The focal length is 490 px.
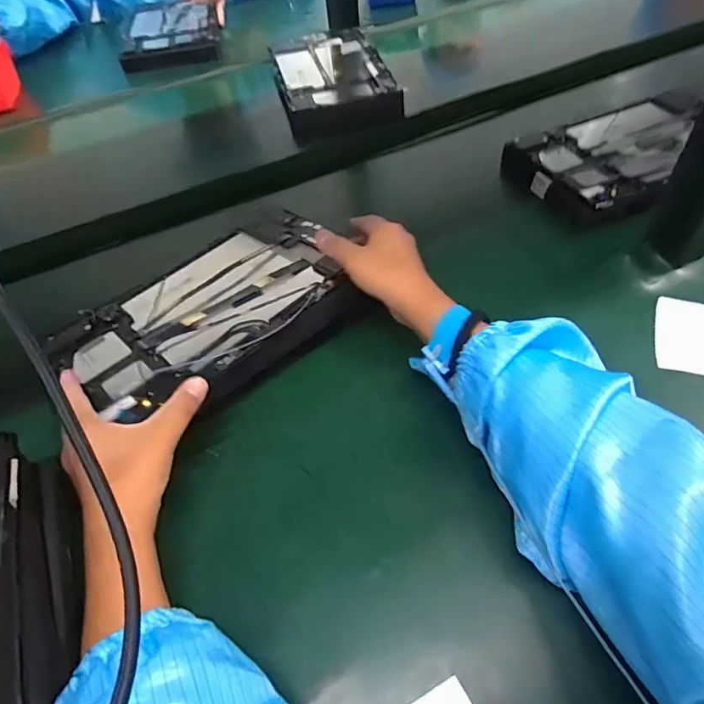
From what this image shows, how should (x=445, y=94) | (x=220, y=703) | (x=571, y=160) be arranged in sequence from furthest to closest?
(x=445, y=94) → (x=571, y=160) → (x=220, y=703)

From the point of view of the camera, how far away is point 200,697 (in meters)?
0.203

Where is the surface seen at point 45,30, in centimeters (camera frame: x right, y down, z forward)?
(-52.9, -55.7, 86.9)

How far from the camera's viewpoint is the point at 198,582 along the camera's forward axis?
0.289 m

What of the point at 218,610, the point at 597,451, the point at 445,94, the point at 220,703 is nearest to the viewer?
the point at 220,703

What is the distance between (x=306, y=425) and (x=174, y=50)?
73.0 centimetres

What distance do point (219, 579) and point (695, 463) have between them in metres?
0.261

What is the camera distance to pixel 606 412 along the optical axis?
258 mm

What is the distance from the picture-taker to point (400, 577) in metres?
0.288

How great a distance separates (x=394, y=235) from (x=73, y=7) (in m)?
1.025

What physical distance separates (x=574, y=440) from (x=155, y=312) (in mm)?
333

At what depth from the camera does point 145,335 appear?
39.3 cm

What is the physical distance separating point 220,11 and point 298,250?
2.358 ft

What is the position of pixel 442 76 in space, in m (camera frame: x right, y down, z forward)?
(0.262, -0.793, 1.402)

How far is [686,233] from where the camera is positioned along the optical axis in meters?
0.390

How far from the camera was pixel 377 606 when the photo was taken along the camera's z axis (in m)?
0.281

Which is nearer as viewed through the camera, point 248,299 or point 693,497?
point 693,497

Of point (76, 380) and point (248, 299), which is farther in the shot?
point (248, 299)

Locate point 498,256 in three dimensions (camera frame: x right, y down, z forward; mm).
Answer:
(176, -115, 582)

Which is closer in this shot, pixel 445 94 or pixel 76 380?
pixel 76 380

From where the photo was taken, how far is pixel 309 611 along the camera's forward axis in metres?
0.282

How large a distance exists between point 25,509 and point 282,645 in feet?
0.540

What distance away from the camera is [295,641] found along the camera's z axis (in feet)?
0.892
